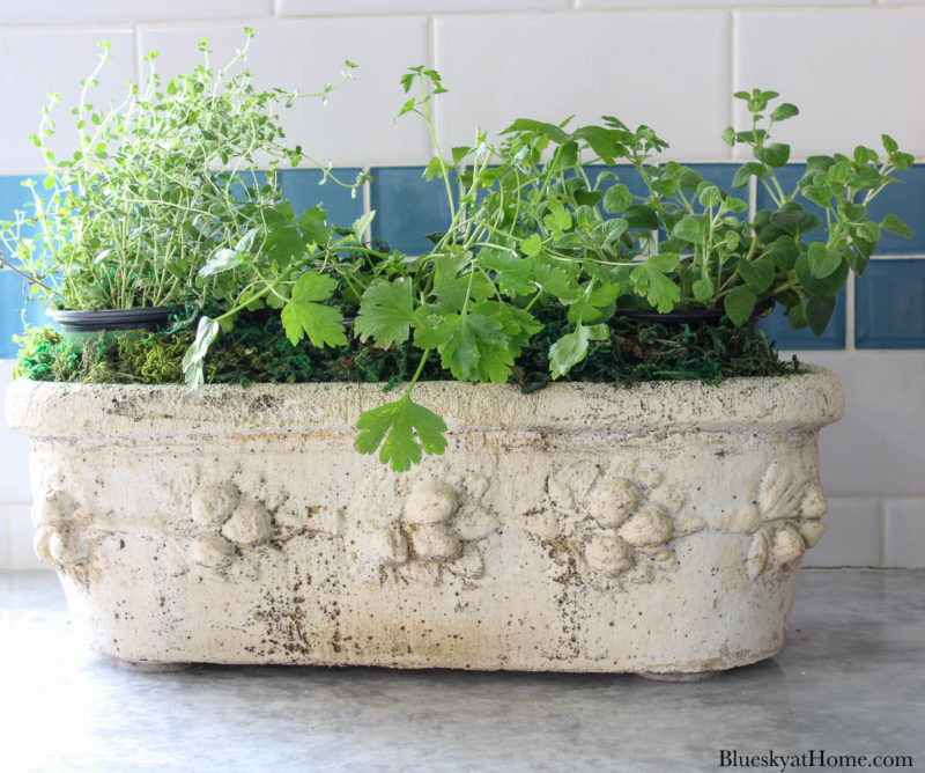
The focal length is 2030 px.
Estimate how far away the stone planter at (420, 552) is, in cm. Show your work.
Edges: (31, 542), (825, 531)
Actual size ≈ 33.4 cm
Apparent size = √((825 - 31)² + (542 - 531)²) = 794 px
Distance from the camera = focal length · actual size / apparent size = 2030 · 33.4 / 794 = 85.4 cm
